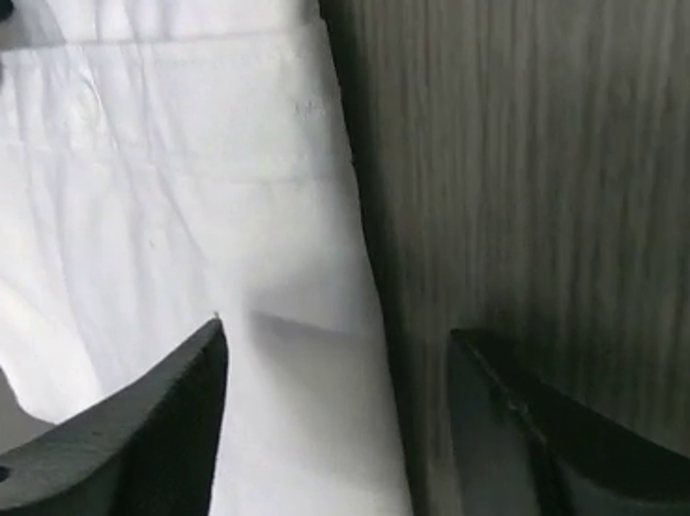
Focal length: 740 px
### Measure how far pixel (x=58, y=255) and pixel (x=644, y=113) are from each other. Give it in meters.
0.190 meters

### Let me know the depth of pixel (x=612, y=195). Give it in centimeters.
11.6 centimeters

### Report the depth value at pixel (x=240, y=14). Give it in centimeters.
14.2 centimeters

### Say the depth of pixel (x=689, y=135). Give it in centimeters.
10.4 centimeters

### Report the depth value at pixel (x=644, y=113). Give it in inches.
4.2 inches

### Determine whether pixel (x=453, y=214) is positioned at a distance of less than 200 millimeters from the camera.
yes

